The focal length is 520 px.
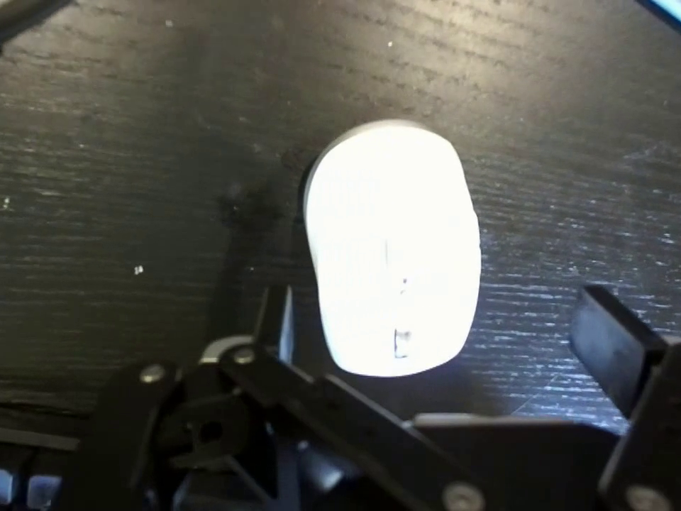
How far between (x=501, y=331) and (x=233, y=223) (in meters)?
0.121

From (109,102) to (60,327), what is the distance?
0.089 meters

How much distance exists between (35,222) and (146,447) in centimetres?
14.4

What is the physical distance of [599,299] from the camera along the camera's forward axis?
0.486 ft

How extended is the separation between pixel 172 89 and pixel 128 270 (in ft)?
0.233

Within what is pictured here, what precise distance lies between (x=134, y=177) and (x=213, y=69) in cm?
5.0

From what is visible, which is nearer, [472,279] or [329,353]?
[472,279]

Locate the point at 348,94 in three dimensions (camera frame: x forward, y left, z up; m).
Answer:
(0.199, -0.003, 0.061)

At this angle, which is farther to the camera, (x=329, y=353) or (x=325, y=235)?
(x=329, y=353)

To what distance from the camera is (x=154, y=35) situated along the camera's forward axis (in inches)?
7.44

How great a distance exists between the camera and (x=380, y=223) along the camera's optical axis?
185 millimetres

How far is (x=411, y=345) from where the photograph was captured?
19.6 cm

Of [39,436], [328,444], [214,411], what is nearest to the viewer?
[328,444]

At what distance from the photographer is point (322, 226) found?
189 millimetres

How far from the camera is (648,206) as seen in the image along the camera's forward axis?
0.219m

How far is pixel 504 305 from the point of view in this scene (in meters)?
0.220

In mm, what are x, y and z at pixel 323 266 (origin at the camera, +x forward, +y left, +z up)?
(190, 6, -4)

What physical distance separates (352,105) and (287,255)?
0.208 ft

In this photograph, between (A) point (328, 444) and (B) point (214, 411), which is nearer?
(A) point (328, 444)

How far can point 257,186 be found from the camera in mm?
201

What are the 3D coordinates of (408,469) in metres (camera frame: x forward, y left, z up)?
(0.074, -0.010, -0.030)

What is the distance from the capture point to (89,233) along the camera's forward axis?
0.198 metres

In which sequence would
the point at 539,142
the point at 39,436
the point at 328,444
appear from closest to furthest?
the point at 328,444 < the point at 39,436 < the point at 539,142
